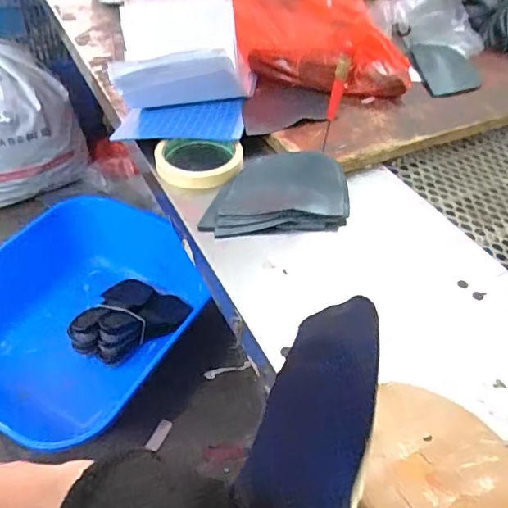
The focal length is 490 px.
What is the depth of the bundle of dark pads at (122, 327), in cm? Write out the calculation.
Opposite edges: (75, 351), (172, 294)
True size ~ 26.9 cm
Size in pixels = sqrt((172 - 75)**2 + (351 - 294)**2) = 113 px
Depth = focal length * true size / size in pixels = 490 * 26.9 / 113 = 116.6 cm
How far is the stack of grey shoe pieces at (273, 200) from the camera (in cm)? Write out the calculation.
Opposite edges: (198, 224), (349, 212)
True size ~ 15.1 cm
Size in pixels = sqrt((349 - 198)**2 + (224 - 212)**2) = 151 px
Depth = focal length * true size / size in pixels = 490 * 15.1 / 151 = 49.0 cm
